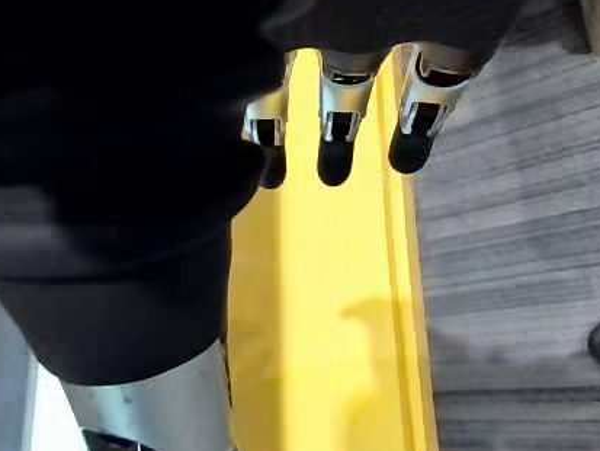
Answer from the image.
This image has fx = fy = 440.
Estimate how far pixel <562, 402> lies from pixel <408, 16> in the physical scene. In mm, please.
606 mm
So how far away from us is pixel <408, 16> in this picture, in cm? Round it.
7 cm
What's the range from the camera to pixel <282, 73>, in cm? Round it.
6 cm
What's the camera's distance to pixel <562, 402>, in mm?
536 mm
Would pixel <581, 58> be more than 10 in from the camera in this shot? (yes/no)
yes
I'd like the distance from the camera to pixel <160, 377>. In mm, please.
67 mm
